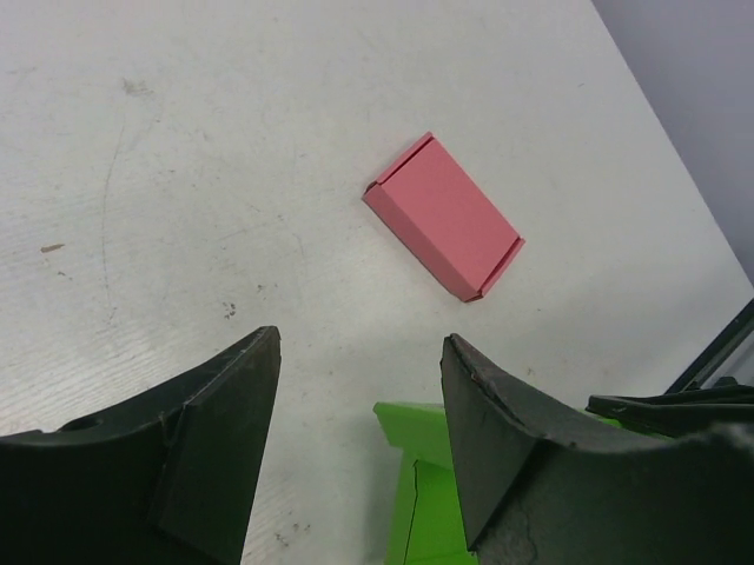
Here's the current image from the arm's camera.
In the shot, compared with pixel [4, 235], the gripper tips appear lower.
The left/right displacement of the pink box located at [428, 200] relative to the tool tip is 2 in to the right.
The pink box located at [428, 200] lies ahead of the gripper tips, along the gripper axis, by 9 in.
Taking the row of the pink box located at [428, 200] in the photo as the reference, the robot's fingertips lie below it.
